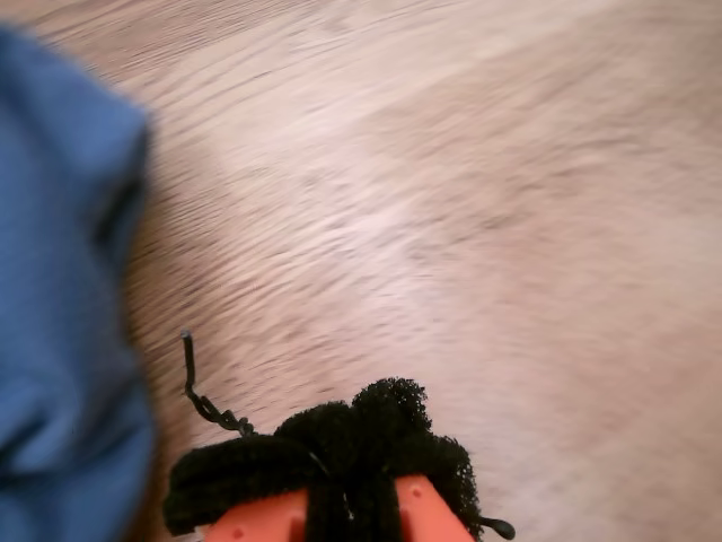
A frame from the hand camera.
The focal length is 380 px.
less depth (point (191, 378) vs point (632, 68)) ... point (191, 378)
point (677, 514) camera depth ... 0.10 m
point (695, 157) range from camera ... 0.14 m
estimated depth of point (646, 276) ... 0.13 m
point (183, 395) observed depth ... 0.12 m
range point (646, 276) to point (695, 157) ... 0.06 m
